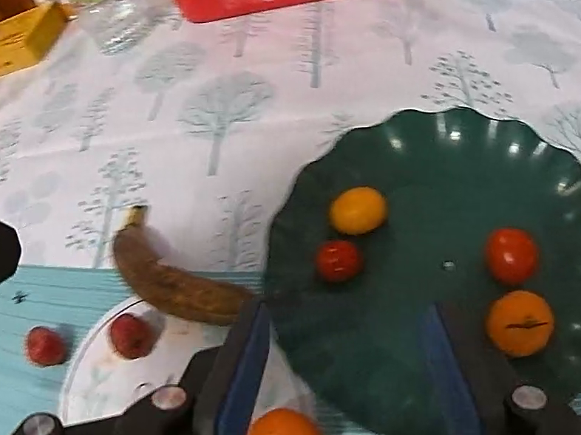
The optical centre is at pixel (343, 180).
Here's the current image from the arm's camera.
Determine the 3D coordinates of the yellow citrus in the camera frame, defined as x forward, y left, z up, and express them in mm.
300, -7, -10
